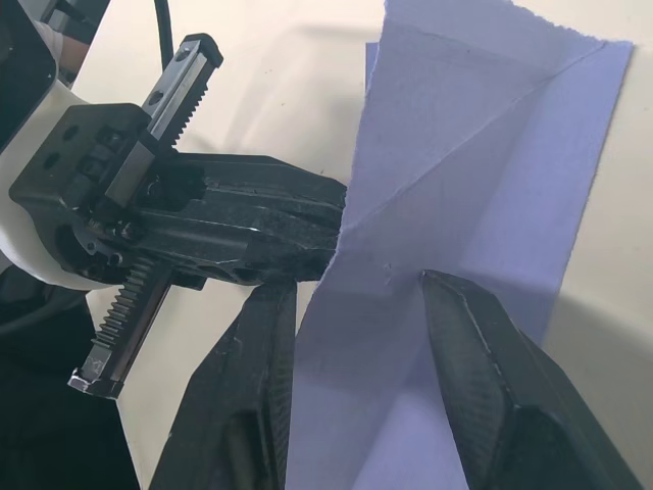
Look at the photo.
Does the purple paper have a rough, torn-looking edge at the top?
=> Yes, it does
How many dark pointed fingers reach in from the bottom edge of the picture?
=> Two fingers
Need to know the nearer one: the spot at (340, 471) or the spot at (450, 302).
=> That would be the spot at (450, 302).
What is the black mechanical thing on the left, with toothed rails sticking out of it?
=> It is a robot gripper.
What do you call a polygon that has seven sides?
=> A polygon with seven sides is called a heptagon.
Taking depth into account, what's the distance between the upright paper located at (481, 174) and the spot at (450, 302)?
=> 4.2 centimeters or so.
